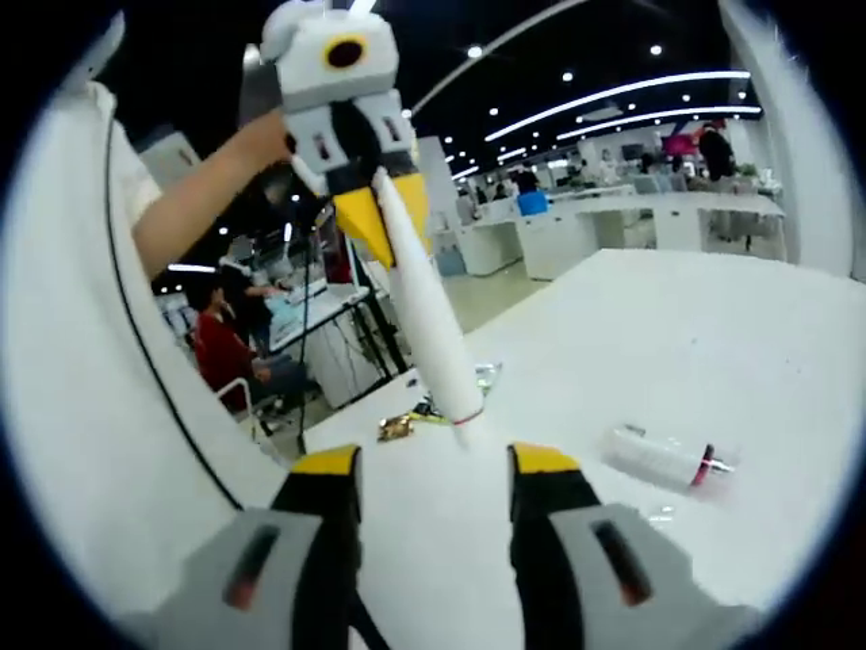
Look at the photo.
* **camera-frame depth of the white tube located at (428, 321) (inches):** 6.0
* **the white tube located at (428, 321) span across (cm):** 2.9
